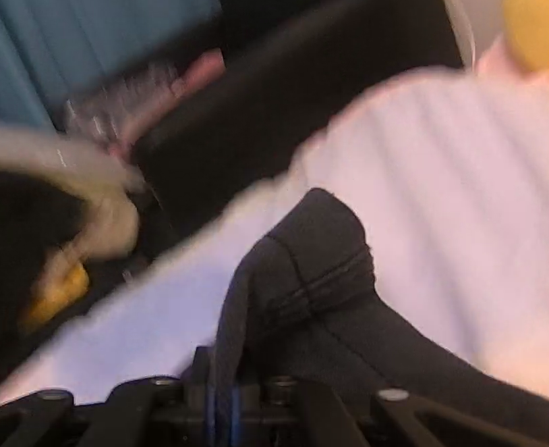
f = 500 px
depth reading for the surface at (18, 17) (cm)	103.9
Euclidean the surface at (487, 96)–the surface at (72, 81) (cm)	111.3
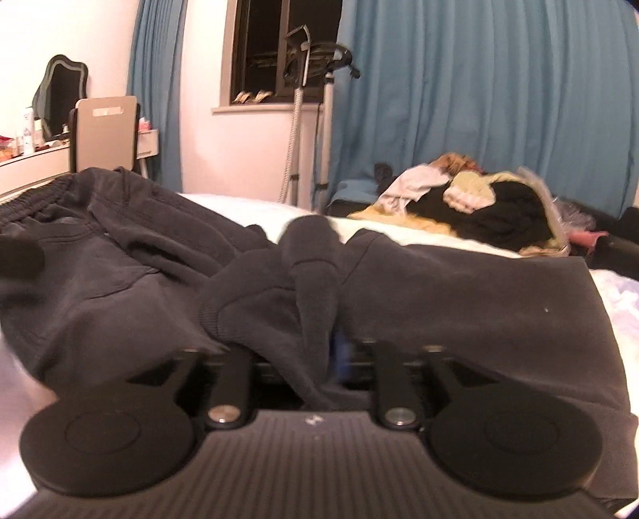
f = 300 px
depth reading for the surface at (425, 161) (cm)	122.9
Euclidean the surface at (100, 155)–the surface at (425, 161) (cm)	139.3
